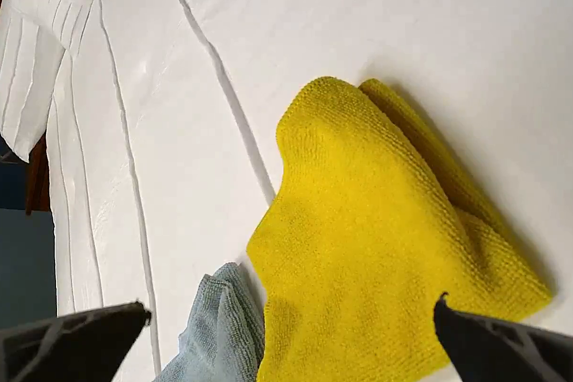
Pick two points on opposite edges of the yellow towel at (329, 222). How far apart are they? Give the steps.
Actual size ≈ 13.0 cm
Endpoints: (276, 133), (421, 376)
Size in pixels = √((421 - 276)² + (376 - 133)²) = 283 px
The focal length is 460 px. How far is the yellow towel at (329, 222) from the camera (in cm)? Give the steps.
Distance from the camera = focal length · actual size / size in pixels = 460 · 13.0 / 283 = 21.1 cm
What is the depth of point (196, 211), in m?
0.434
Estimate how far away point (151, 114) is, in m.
0.613
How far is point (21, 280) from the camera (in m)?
2.369
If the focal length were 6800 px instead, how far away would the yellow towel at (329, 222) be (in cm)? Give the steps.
Distance from the camera = focal length · actual size / size in pixels = 6800 · 13.0 / 283 = 312.4 cm
